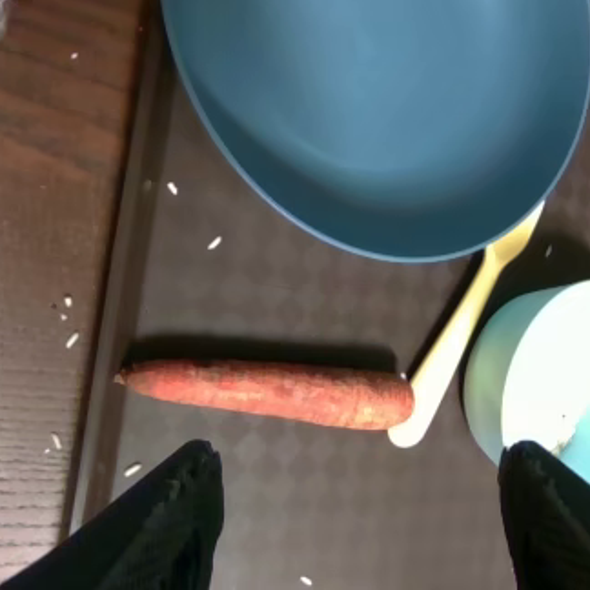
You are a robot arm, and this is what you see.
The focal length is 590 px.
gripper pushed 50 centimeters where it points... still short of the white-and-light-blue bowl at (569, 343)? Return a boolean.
false
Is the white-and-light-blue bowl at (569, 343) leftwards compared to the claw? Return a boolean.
false
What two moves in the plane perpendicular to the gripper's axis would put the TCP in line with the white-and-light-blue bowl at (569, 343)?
right by 12.1 centimeters, then down by 11.8 centimeters
